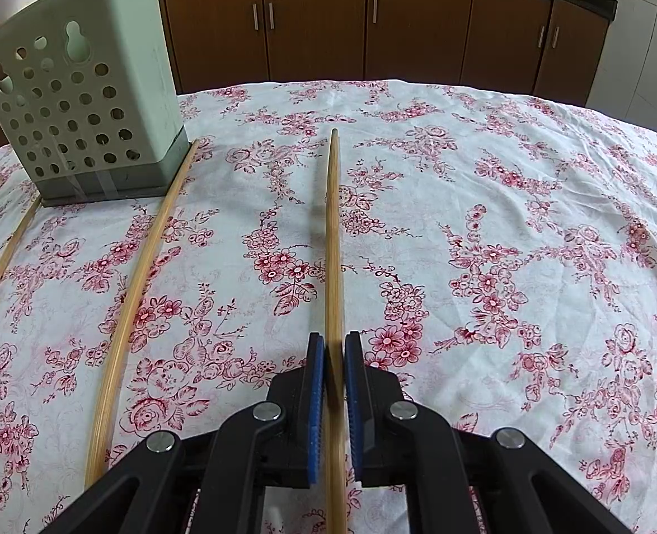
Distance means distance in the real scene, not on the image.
Between the spot at <105, 183> and the spot at <613, 198>, how far is it?
36.5 centimeters

What is the direct line distance between the spot at <370, 402> and the spot at <427, 120>?
24.4 centimeters

What's the distance from my viewpoint to the spot at <461, 287>?
15.0 centimeters

Checking: how far is the spot at <221, 253> from my camera right now?
16.6 centimeters

how far away is the spot at <373, 103> from the camera in this shot
27.4 centimeters

Can you see whether the spot at <370, 402> or the spot at <105, 183> is farther from the camera?
The spot at <105, 183>

